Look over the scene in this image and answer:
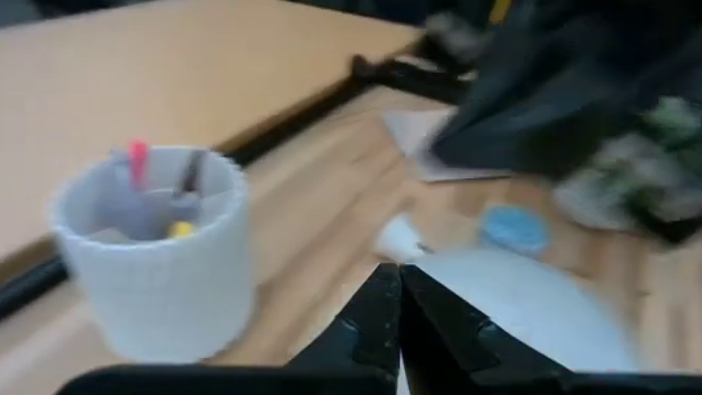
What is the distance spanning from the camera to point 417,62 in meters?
0.840

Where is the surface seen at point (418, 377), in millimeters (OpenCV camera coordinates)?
(13, 34, 80)

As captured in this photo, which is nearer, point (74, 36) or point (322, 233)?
point (322, 233)

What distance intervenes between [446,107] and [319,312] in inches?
18.32

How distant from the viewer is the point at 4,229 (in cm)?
41.6

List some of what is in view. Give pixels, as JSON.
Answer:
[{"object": "dome", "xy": [520, 313]}]

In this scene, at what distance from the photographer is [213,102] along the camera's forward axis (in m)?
0.685

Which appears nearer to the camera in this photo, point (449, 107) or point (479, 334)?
point (479, 334)

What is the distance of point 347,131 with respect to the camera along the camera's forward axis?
62.0 cm

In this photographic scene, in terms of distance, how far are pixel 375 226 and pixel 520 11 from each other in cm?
27.6

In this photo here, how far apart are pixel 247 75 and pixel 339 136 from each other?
11.34 inches

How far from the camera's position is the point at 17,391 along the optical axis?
11.09 inches

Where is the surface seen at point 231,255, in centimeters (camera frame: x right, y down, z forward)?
(-7.8, 3.8, 27.6)

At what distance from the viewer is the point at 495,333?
68 mm

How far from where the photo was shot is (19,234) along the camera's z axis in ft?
1.353

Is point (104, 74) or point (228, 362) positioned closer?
point (228, 362)

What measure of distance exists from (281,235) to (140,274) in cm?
19.5

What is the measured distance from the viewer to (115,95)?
0.684 metres
